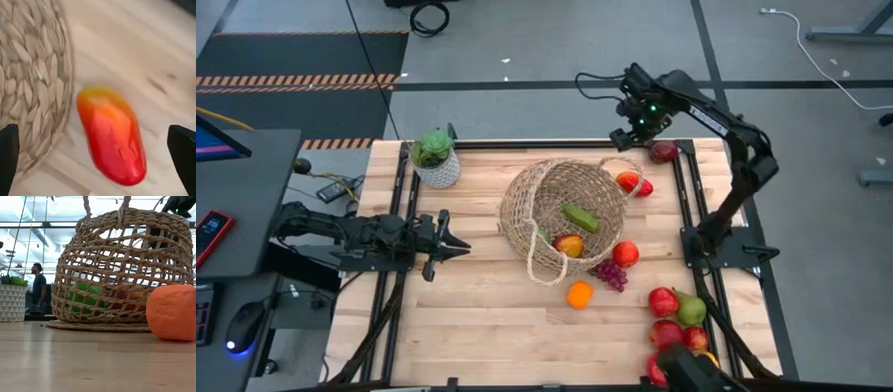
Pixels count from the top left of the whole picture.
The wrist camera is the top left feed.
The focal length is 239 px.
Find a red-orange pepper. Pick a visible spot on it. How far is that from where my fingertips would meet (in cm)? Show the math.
Where the fingertips would meet: at (98, 133), depth ≈ 10.9 cm
Red-orange pepper: at (112, 135), depth ≈ 24.5 cm
Forward = object depth - fingertip depth = 24.5 - 10.9 = 13.6 cm
Right of the fingertips ≈ 2.8 cm
Down from the fingertips ≈ 2.6 cm
Distance = √(forward² + right² + down²) = √(13.6² + 2.8² + 2.6²) = 14.1 cm
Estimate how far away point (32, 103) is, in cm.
29.2
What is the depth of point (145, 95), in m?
0.283
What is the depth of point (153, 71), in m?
0.276
